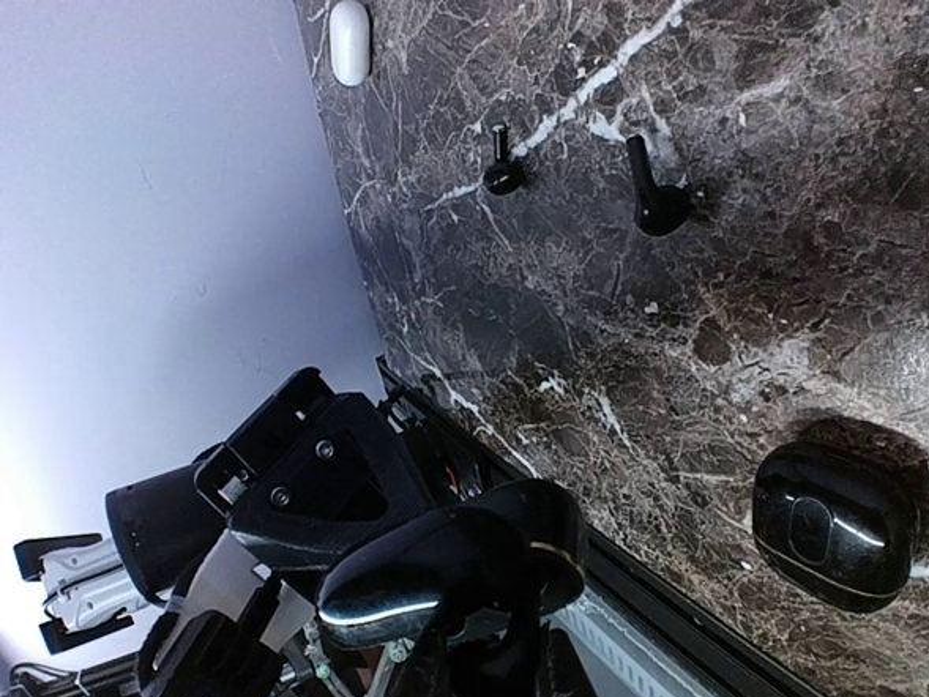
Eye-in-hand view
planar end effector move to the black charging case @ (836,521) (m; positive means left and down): [-0.086, -0.007]
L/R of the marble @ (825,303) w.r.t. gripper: right
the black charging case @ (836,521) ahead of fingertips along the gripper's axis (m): 0.025
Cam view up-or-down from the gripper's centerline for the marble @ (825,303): up
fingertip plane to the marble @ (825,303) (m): 0.056
